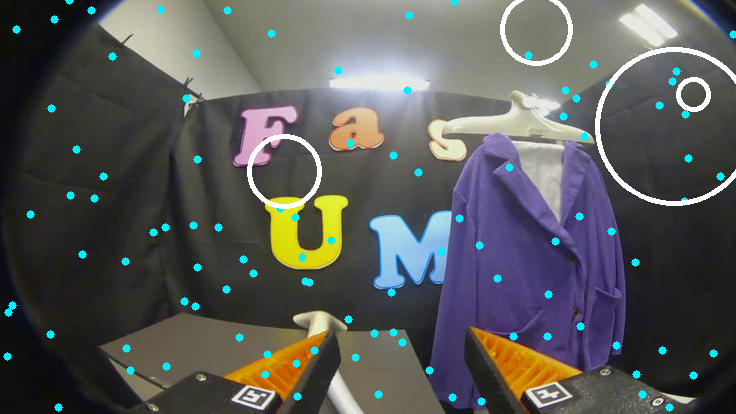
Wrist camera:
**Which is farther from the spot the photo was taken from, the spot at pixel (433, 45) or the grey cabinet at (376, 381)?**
The spot at pixel (433, 45).

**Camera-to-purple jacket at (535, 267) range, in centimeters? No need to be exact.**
39 cm.

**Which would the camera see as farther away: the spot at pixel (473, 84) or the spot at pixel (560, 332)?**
The spot at pixel (473, 84).

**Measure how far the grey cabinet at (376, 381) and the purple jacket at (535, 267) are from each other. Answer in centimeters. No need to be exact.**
34 cm.

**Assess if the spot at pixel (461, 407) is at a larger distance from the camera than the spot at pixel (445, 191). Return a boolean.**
False

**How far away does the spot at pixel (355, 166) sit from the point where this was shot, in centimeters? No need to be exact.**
105 cm.

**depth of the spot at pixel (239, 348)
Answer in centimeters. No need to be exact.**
35 cm.

